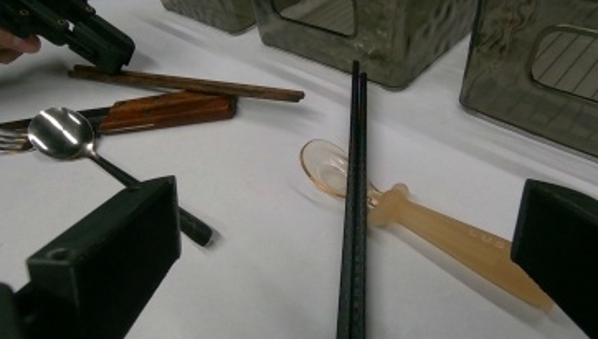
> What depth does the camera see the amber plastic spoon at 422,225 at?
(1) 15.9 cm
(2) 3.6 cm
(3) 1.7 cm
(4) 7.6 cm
(1)
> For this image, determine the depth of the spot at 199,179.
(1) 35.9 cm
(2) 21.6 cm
(2)
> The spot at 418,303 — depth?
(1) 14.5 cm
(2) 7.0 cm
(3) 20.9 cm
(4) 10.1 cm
(1)
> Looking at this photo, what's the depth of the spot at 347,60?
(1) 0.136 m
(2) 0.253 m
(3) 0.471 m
(2)
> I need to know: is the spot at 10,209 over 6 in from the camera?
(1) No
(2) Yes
(2)
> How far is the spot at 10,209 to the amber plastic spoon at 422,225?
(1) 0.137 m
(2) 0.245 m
(2)
